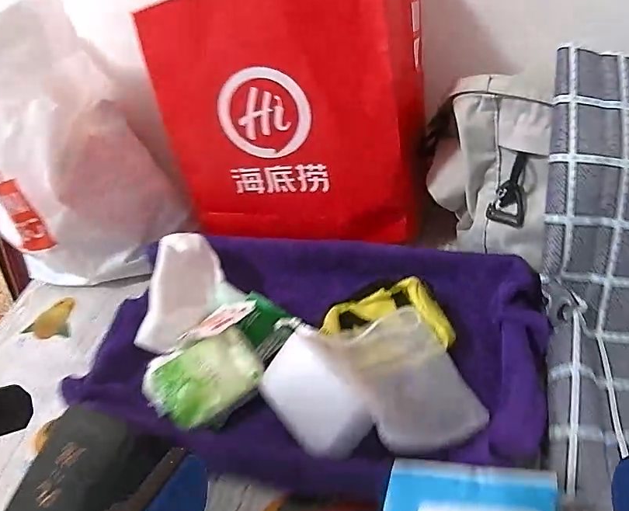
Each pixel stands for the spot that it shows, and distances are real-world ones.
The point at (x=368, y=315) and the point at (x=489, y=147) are 17 centimeters apart.
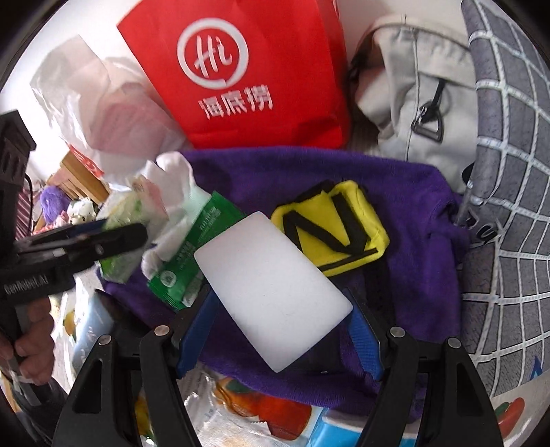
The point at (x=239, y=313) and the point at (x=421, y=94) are 23 centimeters apart.
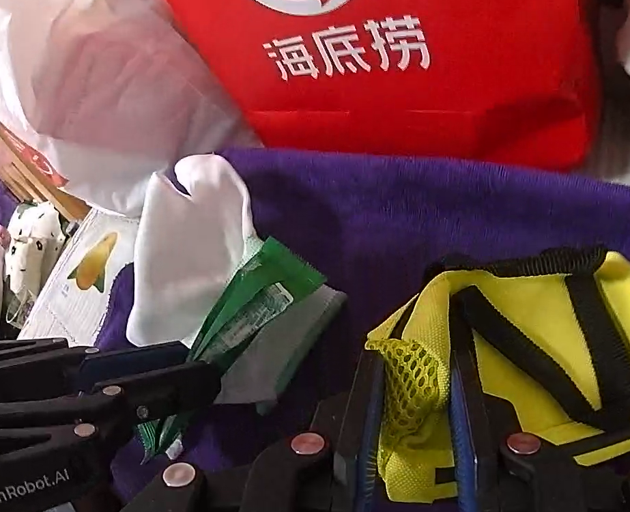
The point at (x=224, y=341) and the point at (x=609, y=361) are 15 centimeters apart.
